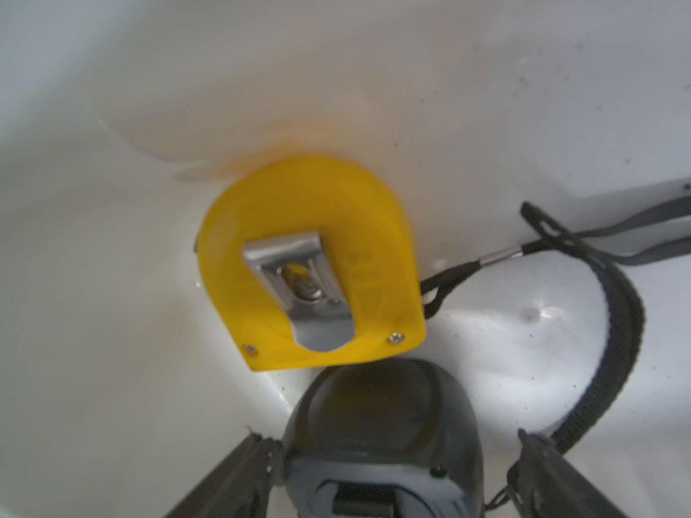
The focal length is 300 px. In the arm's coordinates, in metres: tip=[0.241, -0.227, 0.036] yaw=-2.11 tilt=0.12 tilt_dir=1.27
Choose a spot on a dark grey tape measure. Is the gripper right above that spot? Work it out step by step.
Dark grey tape measure: at (381, 420)
Spot straight below the gripper: (384, 443)
Error right in the image ≈ -0.001 m
Error up in the image ≈ 0.011 m
Image right, in the arm's axes = (cos(yaw), sin(yaw)) = (cos(-2.11), sin(-2.11)) = (-0.513, -0.858)
Image up, in the arm's axes = (-sin(yaw), cos(yaw)) = (0.858, -0.513)
Move = error right * image right + error up * image up = -0.001 * (-0.513, -0.858) + 0.011 * (0.858, -0.513) = (0.010, -0.005) m
New position = tip + move = (0.241, -0.227) + (0.010, -0.005) = (0.251, -0.232) m
Length of the move = sqrt(0.010^2 + (-0.005)^2) = 0.011 m
Lined up (within 0.02 m)? 0.011 < 0.02, so yes
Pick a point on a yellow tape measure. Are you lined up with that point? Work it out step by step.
Yellow tape measure: at (311, 262)
Spot straight below the gripper: (384, 443)
Error right in the image ≈ -0.015 m
Error up in the image ≈ 0.060 m
Image right, in the arm's axes = (cos(yaw), sin(yaw)) = (cos(-2.11), sin(-2.11)) = (-0.513, -0.858)
Image up, in the arm's axes = (-sin(yaw), cos(yaw)) = (0.858, -0.513)
Move = error right * image right + error up * image up = -0.015 * (-0.513, -0.858) + 0.060 * (0.858, -0.513) = (0.059, -0.018) m
New position = tip + move = (0.241, -0.227) + (0.059, -0.018) = (0.300, -0.245) m
Length of the move = sqrt(0.059^2 + (-0.018)^2) = 0.062 m
Lined up (within 0.02 m)? 0.062 >= 0.02, so no
